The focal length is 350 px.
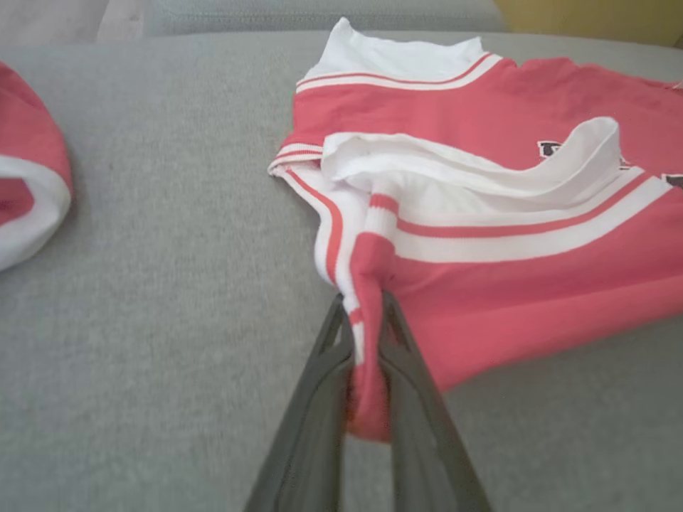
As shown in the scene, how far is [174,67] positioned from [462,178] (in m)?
0.235

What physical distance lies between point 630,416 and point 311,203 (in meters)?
0.174

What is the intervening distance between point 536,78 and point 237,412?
30.4 centimetres

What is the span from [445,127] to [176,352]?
0.195m

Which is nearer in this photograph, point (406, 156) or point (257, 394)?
point (257, 394)

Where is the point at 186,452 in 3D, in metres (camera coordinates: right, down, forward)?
(-0.055, 0.070, 0.122)

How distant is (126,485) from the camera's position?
0.380 feet

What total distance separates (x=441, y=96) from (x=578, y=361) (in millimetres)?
191

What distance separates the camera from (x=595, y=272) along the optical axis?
141 mm

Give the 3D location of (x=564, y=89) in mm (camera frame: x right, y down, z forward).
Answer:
(174, -131, 262)

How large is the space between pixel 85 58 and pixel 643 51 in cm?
62.1

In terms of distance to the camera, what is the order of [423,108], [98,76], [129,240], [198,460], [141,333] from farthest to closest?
[98,76]
[423,108]
[129,240]
[141,333]
[198,460]

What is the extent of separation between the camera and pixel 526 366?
0.479 ft

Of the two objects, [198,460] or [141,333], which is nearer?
[198,460]

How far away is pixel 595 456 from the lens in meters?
0.130

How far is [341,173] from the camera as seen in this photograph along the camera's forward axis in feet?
0.549

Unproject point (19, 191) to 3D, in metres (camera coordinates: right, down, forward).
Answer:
(-0.135, -0.027, 0.150)

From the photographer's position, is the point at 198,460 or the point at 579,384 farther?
the point at 579,384

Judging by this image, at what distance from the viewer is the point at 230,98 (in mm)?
242

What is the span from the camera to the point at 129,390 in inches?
5.19

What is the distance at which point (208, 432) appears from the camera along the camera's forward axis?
0.126m

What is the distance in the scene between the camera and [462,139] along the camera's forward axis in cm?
21.6

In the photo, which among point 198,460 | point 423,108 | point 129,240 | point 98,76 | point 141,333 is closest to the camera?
point 198,460
